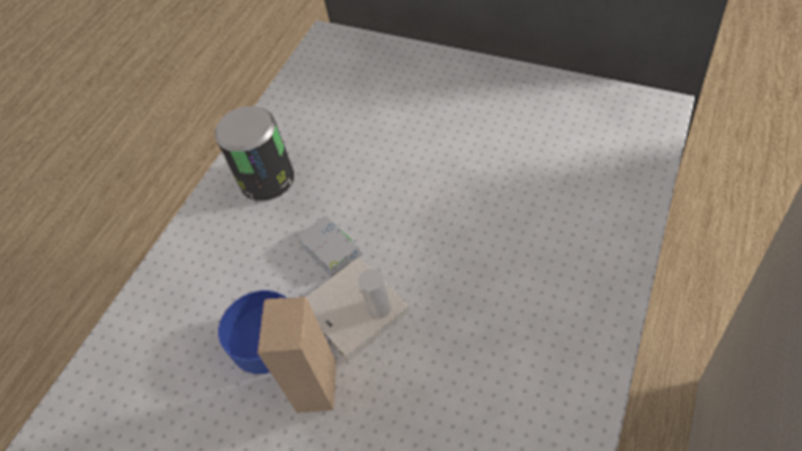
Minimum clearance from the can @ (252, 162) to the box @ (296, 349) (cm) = 23.9
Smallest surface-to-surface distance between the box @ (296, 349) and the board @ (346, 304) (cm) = 1.0
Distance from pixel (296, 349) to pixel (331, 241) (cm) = 23.8
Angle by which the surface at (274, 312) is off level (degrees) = 0
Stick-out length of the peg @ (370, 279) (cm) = 6.4
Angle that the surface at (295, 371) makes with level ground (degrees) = 90
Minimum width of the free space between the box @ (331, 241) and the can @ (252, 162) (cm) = 8.0
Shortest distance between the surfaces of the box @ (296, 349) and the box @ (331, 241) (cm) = 10.8
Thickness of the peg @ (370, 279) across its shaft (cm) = 2.7
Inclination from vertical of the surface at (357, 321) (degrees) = 90
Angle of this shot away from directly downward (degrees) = 35
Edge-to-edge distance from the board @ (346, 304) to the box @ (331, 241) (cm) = 0.6
